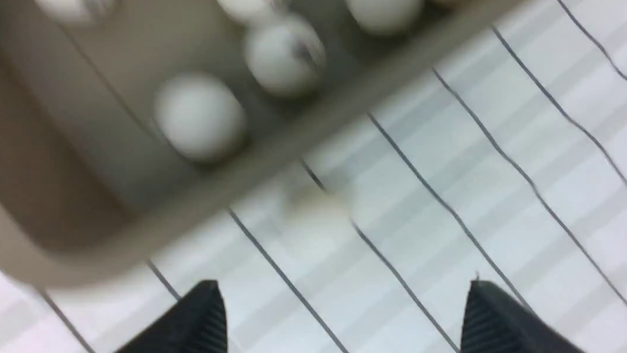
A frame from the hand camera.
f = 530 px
**Question:** how far away is pixel column 417, row 150 from the camera in this shot
Roughly is fine. Reply in plain English.
**Answer:** Pixel column 417, row 150 sits 29 cm from the camera.

**Question:** Judge whether pixel column 313, row 91 lies more than 20 cm away from the camera. True or false?
**Answer:** True

**Question:** Does pixel column 546, row 346 lie farther from the camera than pixel column 64, row 180? True or false?
**Answer:** False

**Question:** Which one is closer to the lens, pixel column 234, row 116 or pixel column 530, row 89, in this image? Reply in plain English.
**Answer:** Between pixel column 234, row 116 and pixel column 530, row 89, the lens is nearest to pixel column 234, row 116.

**Question:** Tell me the distance between the camera and pixel column 430, row 243. Roughly is fine. Reply in plain English.
**Answer:** Pixel column 430, row 243 appears at a camera distance of 29 cm.

